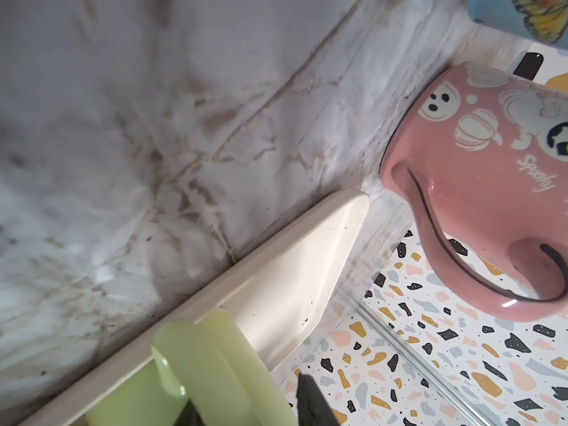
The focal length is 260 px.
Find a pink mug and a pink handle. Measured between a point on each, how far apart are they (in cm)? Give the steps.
Pink mug: at (510, 161), depth ≈ 13.1 cm
Pink handle: at (541, 264), depth ≈ 12.6 cm
Difference across the image ≈ 4.8 cm
Depth difference = 13.1 - 12.6 = 0.5 cm
Total distance = sqrt(difference across the image^2 + depth difference^2) = sqrt(4.8^2 + 0.5^2) = 4.8 cm
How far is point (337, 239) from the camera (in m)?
0.22
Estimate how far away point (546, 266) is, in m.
0.12
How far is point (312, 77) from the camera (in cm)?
9.1
